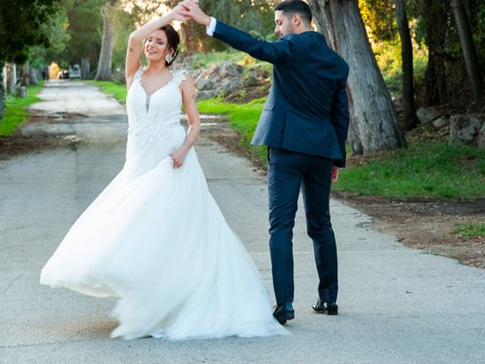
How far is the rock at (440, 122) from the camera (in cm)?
2173.4
